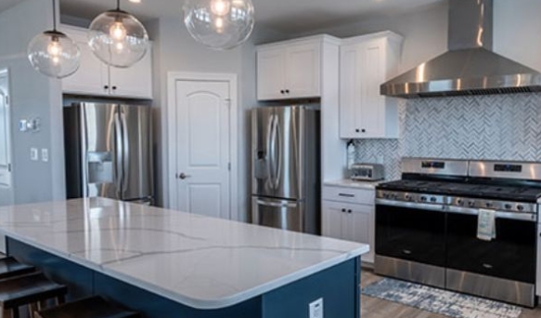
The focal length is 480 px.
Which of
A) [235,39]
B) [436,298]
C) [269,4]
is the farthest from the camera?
[269,4]

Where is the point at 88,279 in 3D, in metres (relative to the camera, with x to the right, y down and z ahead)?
(-0.91, 0.62, 2.54)

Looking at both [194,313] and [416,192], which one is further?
[416,192]

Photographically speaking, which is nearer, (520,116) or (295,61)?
(520,116)

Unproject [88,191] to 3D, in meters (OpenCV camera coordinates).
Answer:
(-1.70, 0.32, 4.83)

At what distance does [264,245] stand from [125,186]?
3.20 metres

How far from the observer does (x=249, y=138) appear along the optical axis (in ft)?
18.2

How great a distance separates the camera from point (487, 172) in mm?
4196

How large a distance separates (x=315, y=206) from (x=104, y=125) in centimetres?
221

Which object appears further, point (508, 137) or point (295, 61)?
point (295, 61)

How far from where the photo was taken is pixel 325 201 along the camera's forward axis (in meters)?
4.95

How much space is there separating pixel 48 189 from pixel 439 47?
3.97 m

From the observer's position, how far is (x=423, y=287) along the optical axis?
4020 mm

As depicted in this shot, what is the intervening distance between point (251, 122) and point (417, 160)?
188 centimetres

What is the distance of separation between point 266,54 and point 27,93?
241 centimetres

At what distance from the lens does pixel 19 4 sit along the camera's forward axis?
16.8 feet

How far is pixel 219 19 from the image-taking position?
2.39 meters

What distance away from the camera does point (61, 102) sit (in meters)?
4.87

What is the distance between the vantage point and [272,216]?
5.26m

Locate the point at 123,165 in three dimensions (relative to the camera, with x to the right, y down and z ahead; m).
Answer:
(-1.42, 0.08, 4.99)

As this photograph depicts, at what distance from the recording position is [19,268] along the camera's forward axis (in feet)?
9.39

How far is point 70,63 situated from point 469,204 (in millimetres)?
3075

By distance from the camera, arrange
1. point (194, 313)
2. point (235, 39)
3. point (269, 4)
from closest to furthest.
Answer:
point (194, 313)
point (235, 39)
point (269, 4)
